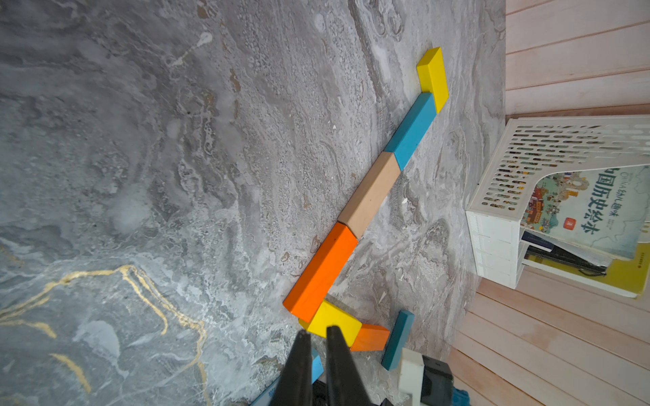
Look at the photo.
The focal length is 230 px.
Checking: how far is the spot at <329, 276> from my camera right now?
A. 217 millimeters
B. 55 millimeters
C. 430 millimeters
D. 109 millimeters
A. 217 millimeters

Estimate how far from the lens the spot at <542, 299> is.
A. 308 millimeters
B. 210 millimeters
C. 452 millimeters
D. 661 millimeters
D. 661 millimeters

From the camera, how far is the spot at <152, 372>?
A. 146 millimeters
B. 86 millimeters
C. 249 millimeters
A. 146 millimeters

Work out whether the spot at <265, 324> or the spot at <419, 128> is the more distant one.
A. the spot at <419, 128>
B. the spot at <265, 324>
A. the spot at <419, 128>

